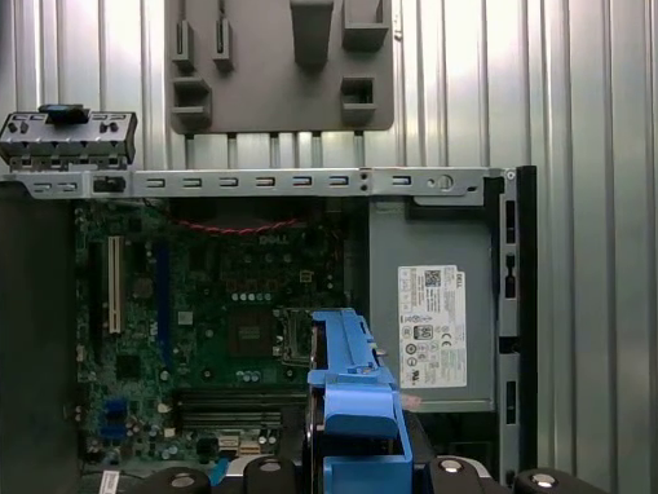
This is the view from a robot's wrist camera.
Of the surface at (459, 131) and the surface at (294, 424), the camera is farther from the surface at (459, 131).
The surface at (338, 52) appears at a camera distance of 47 centimetres.
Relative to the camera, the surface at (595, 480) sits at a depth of 50 centimetres.
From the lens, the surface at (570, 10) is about 48 centimetres away.
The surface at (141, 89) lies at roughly 47 centimetres from the camera.
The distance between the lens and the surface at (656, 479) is 50 centimetres.
